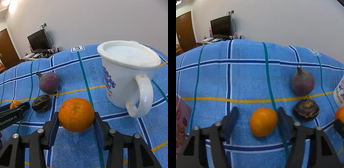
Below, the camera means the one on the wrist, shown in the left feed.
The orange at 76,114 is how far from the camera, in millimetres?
95 millimetres.
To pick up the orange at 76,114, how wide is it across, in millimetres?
44 millimetres.
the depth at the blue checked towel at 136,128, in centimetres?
10.8 centimetres.
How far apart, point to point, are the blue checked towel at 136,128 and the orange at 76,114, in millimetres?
105 millimetres.
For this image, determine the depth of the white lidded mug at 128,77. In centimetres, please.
8.9 centimetres.
